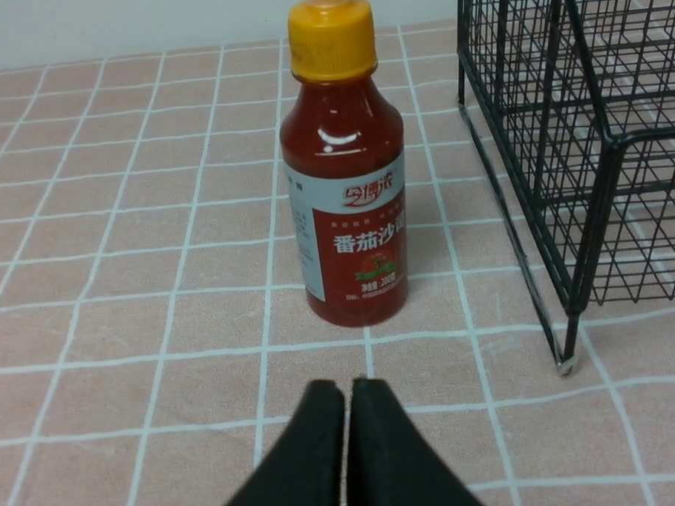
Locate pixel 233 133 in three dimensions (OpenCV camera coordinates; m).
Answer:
(-0.071, -0.083, 0.462)

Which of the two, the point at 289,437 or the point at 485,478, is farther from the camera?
the point at 485,478

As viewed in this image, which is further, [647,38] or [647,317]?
[647,38]

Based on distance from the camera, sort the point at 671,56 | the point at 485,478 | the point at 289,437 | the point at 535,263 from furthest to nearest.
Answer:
1. the point at 671,56
2. the point at 535,263
3. the point at 485,478
4. the point at 289,437

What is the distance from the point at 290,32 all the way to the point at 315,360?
14.2 centimetres

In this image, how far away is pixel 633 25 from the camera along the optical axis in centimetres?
52.8

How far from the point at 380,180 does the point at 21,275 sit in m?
0.218

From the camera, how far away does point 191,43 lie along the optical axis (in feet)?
1.859

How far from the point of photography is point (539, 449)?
263mm

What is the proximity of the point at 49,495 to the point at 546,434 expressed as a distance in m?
0.198

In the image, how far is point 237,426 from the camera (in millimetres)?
282

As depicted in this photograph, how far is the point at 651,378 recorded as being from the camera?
28.4 cm

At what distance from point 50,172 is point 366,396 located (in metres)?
0.397

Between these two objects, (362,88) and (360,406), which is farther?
(362,88)

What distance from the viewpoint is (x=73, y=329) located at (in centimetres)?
33.2

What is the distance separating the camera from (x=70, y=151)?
46.1 cm

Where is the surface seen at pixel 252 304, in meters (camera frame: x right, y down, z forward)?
(-0.043, 0.026, 0.335)

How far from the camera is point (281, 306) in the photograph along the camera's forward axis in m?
0.332

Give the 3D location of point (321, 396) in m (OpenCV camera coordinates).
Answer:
(-0.003, 0.023, 0.105)

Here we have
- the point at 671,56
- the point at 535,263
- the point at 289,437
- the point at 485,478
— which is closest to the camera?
the point at 289,437

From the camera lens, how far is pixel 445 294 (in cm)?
33.0

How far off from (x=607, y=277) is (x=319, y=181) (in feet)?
0.505

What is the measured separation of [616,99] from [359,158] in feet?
0.828
